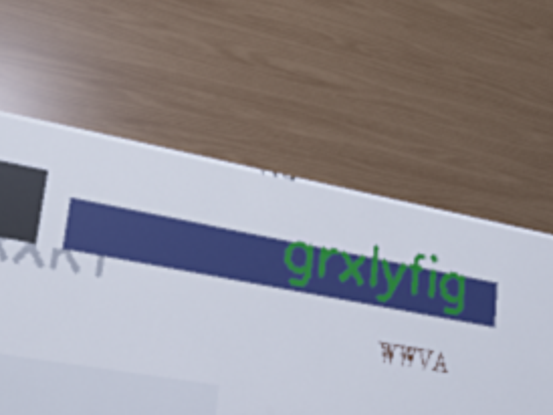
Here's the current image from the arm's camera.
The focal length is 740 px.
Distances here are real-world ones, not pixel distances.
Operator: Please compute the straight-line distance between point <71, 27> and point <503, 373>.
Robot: 98.8 cm
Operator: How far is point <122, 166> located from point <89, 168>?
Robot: 1.0 cm
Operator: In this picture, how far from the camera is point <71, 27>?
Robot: 111.4 cm
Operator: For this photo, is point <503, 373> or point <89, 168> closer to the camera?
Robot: Point <89, 168>
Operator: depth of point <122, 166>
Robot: 22.9 cm
